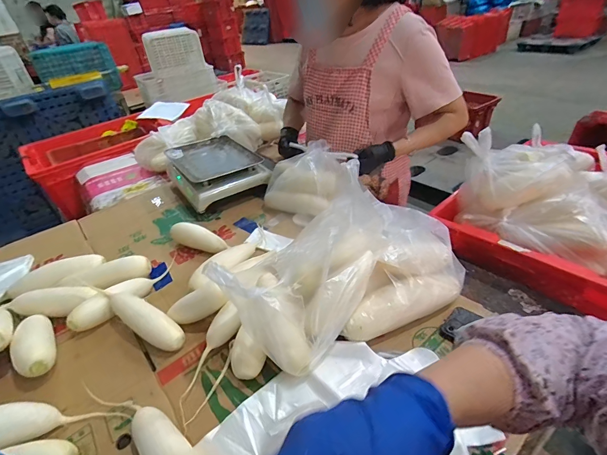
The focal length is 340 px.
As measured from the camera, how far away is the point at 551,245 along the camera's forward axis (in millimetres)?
704

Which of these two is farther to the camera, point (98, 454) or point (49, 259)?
point (49, 259)

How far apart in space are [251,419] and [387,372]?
222 mm

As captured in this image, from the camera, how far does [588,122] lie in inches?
84.08

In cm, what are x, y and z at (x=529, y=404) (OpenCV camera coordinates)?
(16.8, 13.2, 24.9)

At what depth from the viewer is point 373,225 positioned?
1.778 ft

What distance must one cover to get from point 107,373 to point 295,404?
361mm

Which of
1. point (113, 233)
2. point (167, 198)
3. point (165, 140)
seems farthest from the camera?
point (165, 140)

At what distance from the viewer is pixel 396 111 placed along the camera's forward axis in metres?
0.910

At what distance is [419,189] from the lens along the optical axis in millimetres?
2557

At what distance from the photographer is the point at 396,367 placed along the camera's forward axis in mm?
546

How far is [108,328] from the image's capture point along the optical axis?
2.266ft

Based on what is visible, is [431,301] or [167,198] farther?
[167,198]

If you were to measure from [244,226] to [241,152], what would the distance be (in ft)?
1.097

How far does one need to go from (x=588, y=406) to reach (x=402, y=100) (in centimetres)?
79.6

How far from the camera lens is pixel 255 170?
3.512ft

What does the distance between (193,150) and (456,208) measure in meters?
0.867

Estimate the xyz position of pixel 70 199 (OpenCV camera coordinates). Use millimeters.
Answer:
(-1053, -126, 1516)

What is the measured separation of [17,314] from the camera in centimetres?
74.1

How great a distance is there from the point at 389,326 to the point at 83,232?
3.091ft

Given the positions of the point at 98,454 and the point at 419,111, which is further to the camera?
the point at 419,111

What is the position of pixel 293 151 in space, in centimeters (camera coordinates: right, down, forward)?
(-3.1, -23.3, 102.4)

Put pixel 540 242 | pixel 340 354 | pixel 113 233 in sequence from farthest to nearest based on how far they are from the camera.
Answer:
pixel 113 233
pixel 540 242
pixel 340 354
